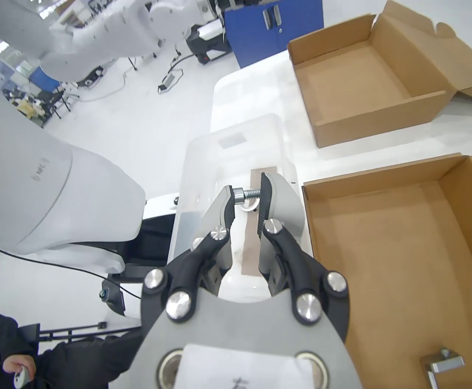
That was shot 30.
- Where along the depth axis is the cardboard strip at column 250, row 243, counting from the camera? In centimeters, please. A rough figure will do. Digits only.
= 33
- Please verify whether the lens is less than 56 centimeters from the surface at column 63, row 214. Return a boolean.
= true
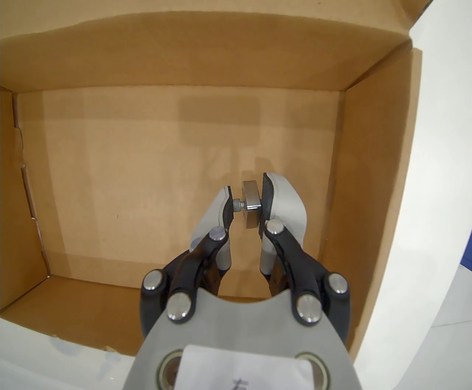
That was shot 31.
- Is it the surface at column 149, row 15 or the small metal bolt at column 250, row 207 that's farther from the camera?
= small metal bolt at column 250, row 207
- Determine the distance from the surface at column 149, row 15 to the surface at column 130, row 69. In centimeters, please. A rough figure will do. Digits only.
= 6
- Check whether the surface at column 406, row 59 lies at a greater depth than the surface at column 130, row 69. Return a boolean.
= false
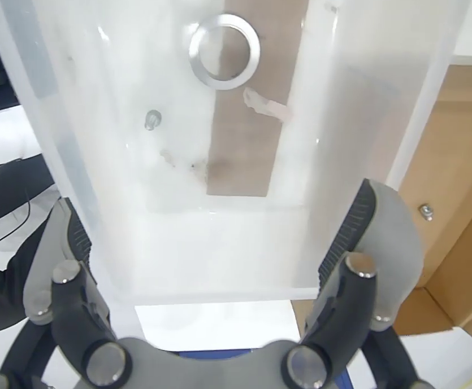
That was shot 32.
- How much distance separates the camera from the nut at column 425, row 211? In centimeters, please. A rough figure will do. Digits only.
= 32
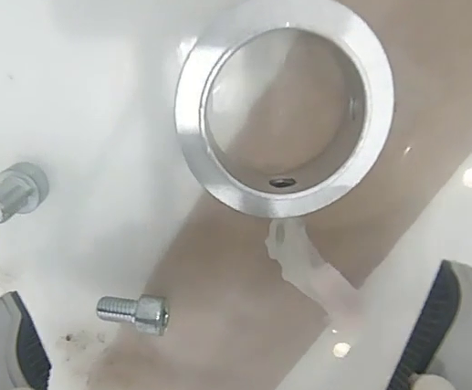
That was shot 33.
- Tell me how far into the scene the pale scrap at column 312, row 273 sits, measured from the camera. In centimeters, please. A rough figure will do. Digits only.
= 14
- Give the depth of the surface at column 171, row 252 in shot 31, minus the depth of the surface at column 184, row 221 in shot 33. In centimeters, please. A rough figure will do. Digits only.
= 5
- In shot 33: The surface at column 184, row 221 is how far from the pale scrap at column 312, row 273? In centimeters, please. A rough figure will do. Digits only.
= 4
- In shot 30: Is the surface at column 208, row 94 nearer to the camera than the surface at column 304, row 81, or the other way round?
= surface at column 304, row 81
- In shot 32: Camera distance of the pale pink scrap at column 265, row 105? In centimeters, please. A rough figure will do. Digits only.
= 23
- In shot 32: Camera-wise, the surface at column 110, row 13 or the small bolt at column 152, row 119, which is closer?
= surface at column 110, row 13
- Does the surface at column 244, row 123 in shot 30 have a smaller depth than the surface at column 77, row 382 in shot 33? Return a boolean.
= false
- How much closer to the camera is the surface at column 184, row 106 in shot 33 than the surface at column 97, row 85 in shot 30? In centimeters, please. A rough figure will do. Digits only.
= 319
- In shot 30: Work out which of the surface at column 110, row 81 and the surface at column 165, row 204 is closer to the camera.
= surface at column 165, row 204
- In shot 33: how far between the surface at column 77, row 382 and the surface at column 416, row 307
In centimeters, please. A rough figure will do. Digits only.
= 12
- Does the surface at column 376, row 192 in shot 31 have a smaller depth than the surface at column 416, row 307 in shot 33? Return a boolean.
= true
